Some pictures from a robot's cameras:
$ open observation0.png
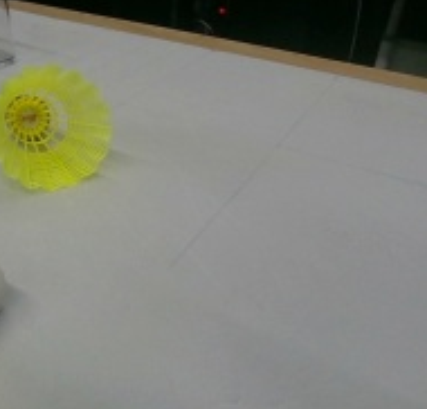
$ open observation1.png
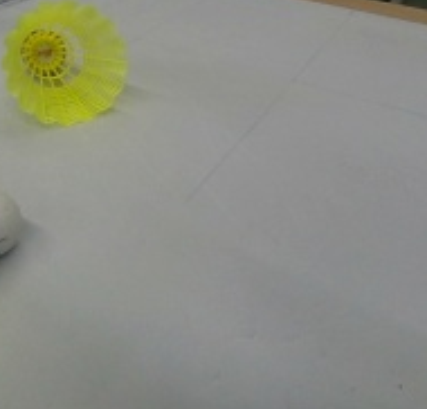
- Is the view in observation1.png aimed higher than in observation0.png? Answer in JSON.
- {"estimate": "no"}
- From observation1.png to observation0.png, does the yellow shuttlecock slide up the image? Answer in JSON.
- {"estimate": "no"}
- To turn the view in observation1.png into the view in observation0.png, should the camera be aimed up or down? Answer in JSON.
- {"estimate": "up"}
